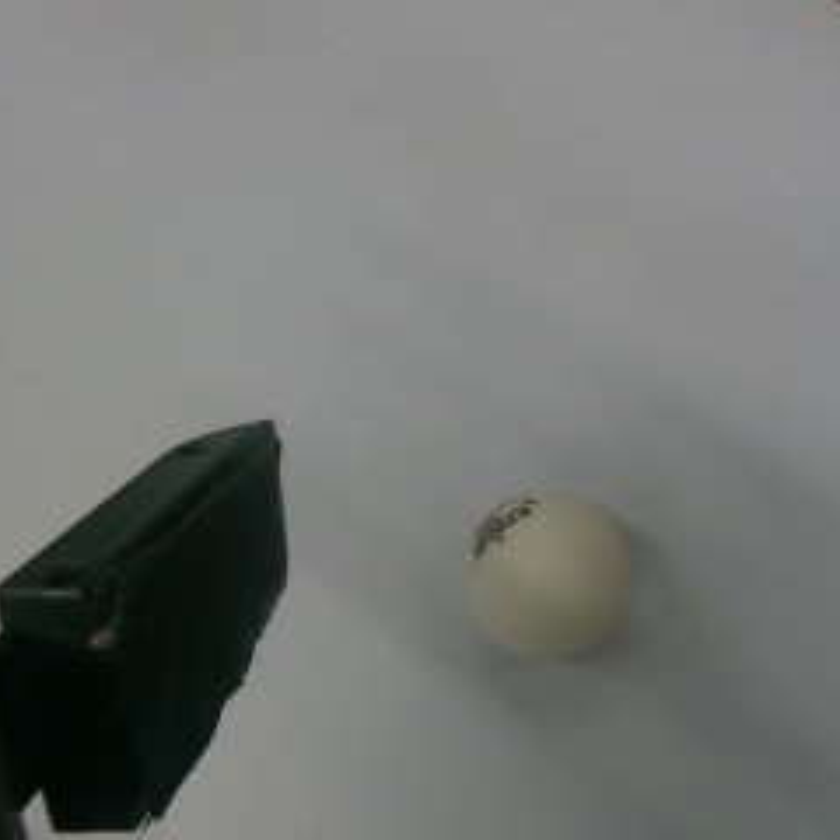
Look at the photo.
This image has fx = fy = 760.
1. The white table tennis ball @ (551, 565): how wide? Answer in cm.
around 3.7 cm
